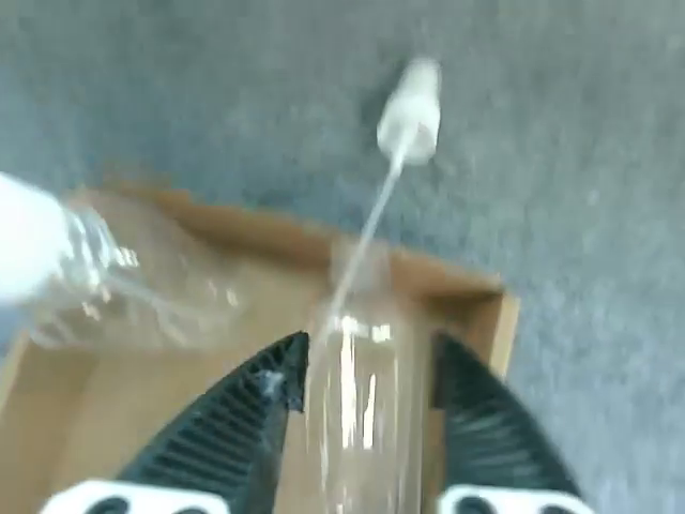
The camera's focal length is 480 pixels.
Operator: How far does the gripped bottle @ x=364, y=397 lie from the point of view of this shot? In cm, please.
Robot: 18.5 cm
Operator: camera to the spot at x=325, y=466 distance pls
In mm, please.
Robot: 181 mm
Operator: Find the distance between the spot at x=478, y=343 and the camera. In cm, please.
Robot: 16.0 cm
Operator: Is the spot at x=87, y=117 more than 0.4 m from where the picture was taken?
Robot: no
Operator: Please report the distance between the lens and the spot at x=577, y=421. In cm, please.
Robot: 18.0 cm
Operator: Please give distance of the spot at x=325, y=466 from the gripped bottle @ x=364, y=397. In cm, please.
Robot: 2.9 cm
